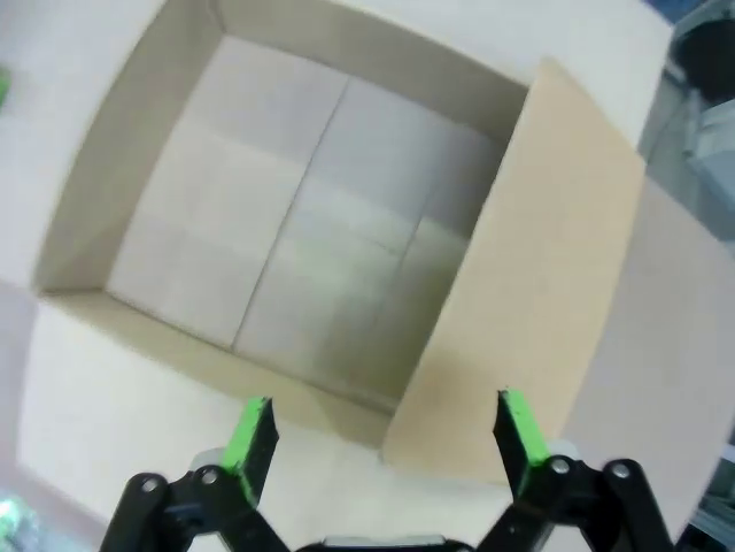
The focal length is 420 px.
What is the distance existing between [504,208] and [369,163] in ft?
0.510

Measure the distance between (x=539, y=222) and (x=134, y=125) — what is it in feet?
0.904

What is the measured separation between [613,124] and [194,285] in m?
0.338

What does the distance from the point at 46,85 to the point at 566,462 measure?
0.361m

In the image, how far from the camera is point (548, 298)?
0.720 feet

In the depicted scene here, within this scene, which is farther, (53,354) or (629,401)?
(629,401)

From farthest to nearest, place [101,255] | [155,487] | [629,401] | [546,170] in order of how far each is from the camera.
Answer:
[629,401] → [101,255] → [546,170] → [155,487]

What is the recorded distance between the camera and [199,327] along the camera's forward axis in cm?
31.5

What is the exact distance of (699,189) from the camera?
3.698ft

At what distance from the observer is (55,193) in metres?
0.201

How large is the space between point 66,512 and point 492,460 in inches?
16.60

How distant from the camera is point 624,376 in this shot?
0.361 meters

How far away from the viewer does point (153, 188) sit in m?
0.309

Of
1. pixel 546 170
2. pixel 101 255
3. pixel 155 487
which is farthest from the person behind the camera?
pixel 101 255

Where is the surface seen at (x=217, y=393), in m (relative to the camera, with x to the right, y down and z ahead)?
(-0.089, 0.062, 0.223)

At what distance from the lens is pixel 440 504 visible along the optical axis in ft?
0.785

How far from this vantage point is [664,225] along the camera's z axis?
362mm

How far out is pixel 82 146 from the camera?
0.670ft

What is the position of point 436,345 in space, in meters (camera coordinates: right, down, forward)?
(0.031, 0.029, 0.197)

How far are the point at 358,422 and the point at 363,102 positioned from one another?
0.822 ft

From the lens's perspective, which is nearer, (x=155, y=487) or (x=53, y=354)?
(x=155, y=487)

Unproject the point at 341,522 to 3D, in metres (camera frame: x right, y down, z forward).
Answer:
(-0.020, 0.149, 0.232)
